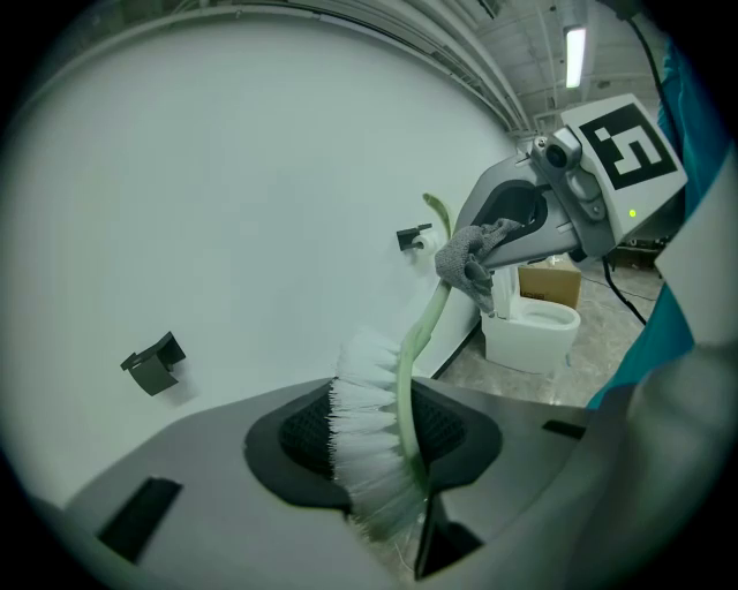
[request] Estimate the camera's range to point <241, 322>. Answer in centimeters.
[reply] Estimated at 48.4 cm.
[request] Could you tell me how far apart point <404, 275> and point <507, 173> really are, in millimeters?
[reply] The distance is about 761 mm.
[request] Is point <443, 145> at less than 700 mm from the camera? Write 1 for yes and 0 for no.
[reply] 0
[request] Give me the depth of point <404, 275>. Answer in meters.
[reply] It's 0.861 m away.
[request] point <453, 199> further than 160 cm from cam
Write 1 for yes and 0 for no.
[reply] 0
